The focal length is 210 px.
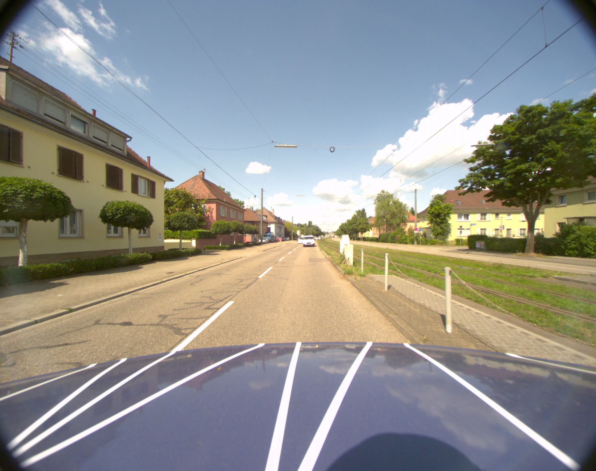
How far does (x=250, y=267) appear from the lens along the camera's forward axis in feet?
40.2

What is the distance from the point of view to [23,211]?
22.5 feet

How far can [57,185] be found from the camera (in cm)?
1047

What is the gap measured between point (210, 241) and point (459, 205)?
43512 mm

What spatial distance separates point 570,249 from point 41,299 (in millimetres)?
30244

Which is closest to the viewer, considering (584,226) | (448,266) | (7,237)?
(7,237)

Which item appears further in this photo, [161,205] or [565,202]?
[565,202]

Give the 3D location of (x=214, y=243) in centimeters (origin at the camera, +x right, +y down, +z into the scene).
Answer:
(-1140, 76, 2811)

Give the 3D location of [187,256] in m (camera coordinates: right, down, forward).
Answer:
(-8.52, 1.39, 15.91)

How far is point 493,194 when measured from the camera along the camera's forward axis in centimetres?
2059

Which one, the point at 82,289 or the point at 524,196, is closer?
the point at 82,289

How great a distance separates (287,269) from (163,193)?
1460 centimetres

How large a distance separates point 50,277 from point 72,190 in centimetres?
633

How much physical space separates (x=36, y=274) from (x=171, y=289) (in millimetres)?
4551

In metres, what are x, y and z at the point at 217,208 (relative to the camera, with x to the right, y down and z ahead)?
(-11.36, -4.11, 29.24)

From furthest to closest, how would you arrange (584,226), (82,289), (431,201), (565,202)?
(431,201), (565,202), (584,226), (82,289)

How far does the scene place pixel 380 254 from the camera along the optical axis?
19.7 metres

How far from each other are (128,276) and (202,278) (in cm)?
310

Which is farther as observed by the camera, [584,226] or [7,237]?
[584,226]

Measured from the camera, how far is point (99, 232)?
12.6 m

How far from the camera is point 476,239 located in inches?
1003

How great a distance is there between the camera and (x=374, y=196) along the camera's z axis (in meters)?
40.0

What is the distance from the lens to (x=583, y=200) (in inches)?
782
